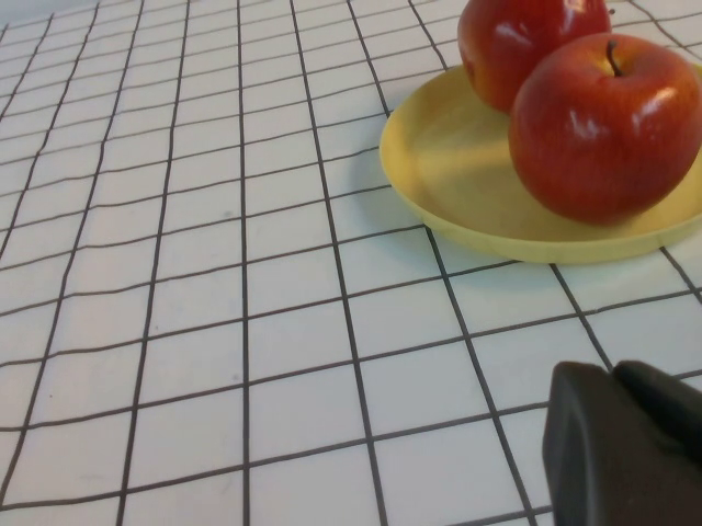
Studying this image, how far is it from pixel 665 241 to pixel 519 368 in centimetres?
8.6

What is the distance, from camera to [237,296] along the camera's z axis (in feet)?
1.066

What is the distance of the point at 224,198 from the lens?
38.8 cm

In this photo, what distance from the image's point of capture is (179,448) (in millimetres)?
265

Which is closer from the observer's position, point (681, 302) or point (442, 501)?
point (442, 501)

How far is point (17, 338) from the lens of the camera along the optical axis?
1.090 ft

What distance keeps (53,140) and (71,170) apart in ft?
0.171

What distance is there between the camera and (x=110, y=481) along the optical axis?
0.854 ft

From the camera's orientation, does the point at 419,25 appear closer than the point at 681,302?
No

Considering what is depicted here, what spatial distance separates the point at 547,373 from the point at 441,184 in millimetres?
132

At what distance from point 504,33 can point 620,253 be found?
129mm

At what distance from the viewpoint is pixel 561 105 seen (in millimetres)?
269

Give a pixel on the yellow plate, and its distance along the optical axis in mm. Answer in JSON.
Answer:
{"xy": [461, 163], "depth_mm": 364}

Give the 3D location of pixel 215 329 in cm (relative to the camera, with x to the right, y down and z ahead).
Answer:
(-6.2, 2.7, 31.1)

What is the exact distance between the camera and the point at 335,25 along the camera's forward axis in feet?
1.766

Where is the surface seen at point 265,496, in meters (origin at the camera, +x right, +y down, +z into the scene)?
(-0.029, 0.082, 0.243)

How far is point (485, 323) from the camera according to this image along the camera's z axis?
282mm

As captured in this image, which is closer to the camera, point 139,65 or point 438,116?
point 438,116
